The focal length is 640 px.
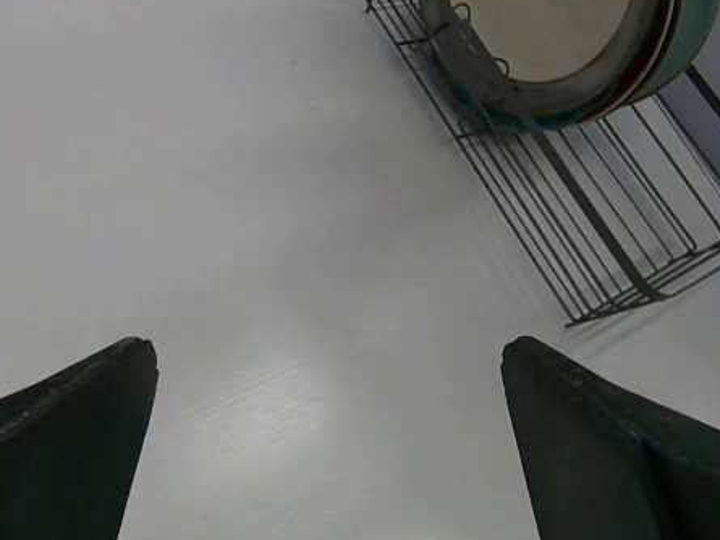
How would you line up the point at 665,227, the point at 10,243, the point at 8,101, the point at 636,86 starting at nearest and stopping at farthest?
the point at 10,243
the point at 8,101
the point at 636,86
the point at 665,227

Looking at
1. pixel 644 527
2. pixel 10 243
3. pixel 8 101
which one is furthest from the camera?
pixel 8 101

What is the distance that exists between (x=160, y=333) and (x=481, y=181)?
0.319 metres

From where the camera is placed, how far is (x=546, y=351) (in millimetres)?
128

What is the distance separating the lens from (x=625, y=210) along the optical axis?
2.117 ft

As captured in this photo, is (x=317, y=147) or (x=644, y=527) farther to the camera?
(x=317, y=147)

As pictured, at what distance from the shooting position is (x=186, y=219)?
1.464ft

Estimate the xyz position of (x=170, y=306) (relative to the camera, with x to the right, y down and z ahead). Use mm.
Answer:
(-124, 24, 415)

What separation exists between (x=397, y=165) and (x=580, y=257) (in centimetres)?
19.2

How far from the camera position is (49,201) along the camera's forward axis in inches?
16.22

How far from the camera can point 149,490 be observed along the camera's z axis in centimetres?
36.2

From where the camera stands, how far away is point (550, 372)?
11.8 cm

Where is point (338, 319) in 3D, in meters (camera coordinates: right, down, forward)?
(-0.015, 0.036, 0.460)

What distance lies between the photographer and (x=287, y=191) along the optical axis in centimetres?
49.0

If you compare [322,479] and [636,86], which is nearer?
[322,479]

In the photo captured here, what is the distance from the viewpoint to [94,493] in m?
0.114

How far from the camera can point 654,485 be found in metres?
0.078

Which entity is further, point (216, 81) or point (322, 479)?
point (216, 81)

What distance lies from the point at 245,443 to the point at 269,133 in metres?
0.246

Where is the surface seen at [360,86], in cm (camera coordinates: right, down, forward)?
(0.0, -16.5, 57.1)

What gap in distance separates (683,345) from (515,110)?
10.82 inches

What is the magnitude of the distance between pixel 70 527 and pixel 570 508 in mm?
84

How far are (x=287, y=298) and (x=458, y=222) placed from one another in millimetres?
178
